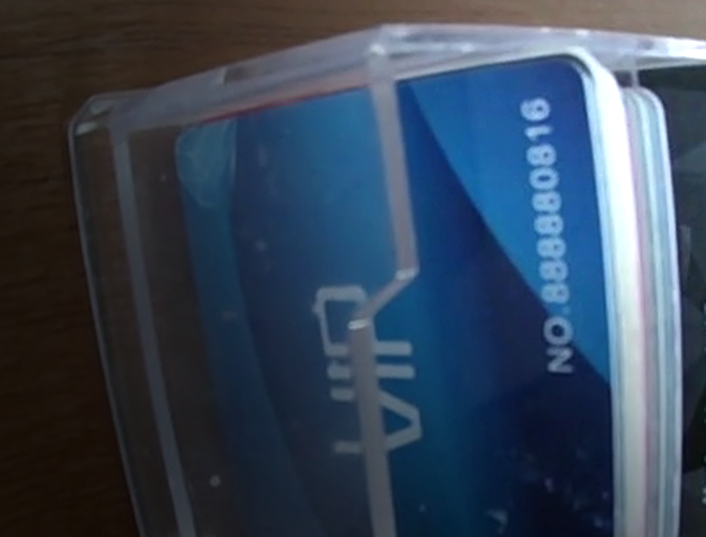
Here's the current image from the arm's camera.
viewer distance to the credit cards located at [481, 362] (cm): 7.6
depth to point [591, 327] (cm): 6.9
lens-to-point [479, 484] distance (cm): 7.8
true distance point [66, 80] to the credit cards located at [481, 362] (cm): 6.5
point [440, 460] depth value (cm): 8.0
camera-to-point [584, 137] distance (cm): 6.7
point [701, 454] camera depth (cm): 8.6
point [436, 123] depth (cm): 7.3
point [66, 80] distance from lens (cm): 9.3
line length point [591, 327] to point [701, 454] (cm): 3.3
